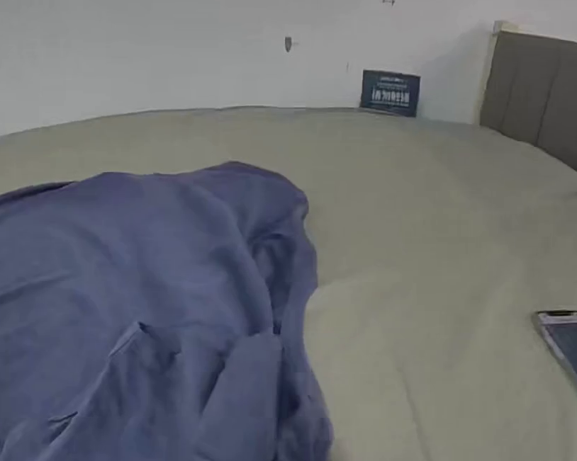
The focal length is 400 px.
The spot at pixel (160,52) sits 1057 mm from the camera.
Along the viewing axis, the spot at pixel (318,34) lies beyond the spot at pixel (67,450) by 912 mm.
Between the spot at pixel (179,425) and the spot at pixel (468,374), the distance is 207 mm.
